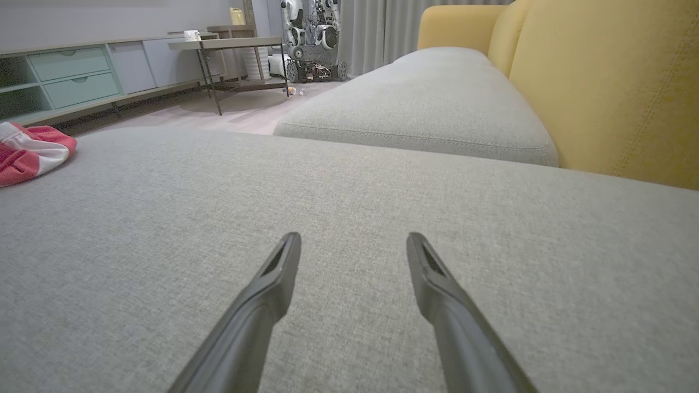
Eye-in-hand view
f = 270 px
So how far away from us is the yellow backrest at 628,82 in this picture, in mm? 337 mm
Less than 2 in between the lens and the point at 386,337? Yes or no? no
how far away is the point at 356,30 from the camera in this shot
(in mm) 3181 mm
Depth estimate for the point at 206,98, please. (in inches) 92.5 in
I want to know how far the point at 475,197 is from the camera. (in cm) 19.7 cm
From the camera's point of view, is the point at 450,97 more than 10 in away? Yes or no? yes
